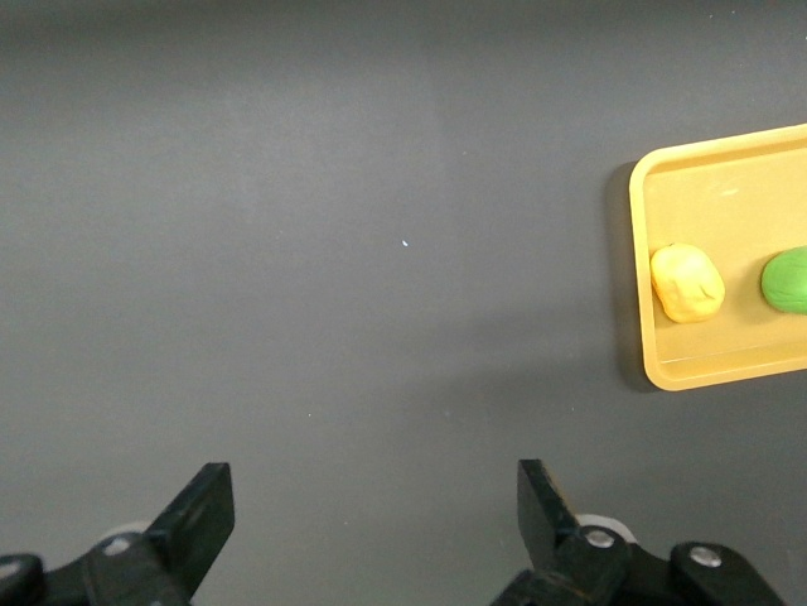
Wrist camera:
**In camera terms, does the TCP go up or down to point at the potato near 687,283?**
up

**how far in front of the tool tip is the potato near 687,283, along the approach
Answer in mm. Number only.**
334

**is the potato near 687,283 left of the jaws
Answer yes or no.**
No.

